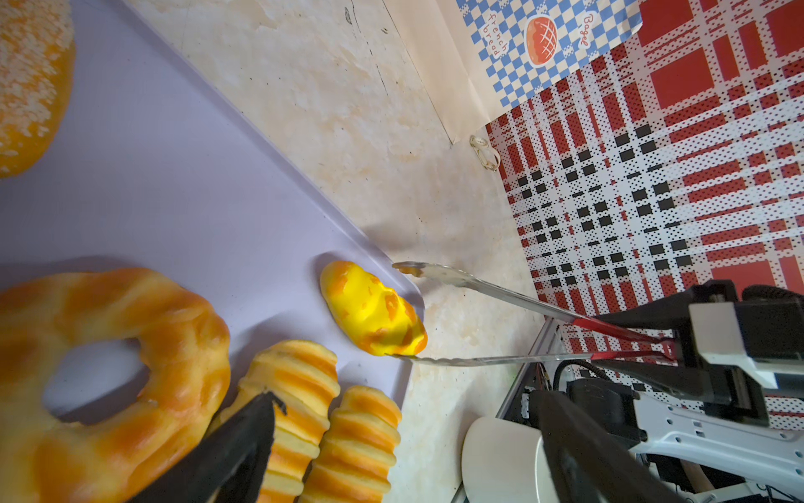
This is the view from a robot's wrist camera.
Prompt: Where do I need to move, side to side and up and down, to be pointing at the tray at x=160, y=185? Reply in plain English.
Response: Translate 15.6 centimeters to the left and 4.0 centimeters up.

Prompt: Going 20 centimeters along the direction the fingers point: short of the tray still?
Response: Nope.

